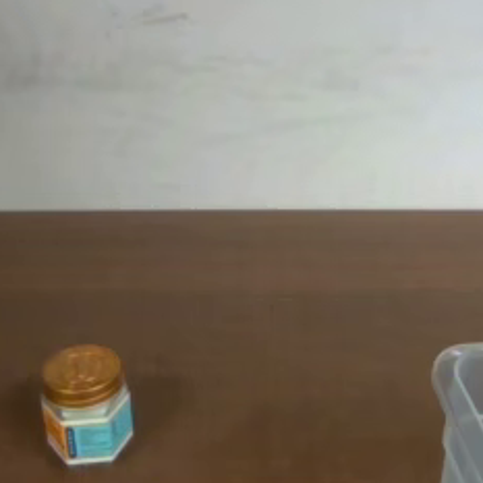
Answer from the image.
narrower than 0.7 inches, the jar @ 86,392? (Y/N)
N
